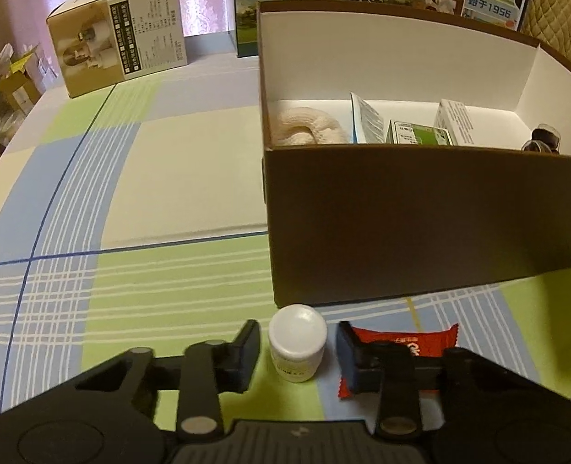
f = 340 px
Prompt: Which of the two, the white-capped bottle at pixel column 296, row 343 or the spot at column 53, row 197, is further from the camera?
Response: the spot at column 53, row 197

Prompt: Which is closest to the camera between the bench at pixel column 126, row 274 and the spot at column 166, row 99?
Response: the bench at pixel column 126, row 274

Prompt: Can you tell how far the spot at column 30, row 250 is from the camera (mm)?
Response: around 236 millimeters

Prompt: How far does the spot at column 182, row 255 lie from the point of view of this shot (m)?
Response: around 0.23 meters

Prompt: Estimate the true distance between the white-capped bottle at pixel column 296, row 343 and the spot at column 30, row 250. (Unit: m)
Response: around 0.25 meters

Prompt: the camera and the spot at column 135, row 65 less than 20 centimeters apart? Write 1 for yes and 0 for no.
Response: 0

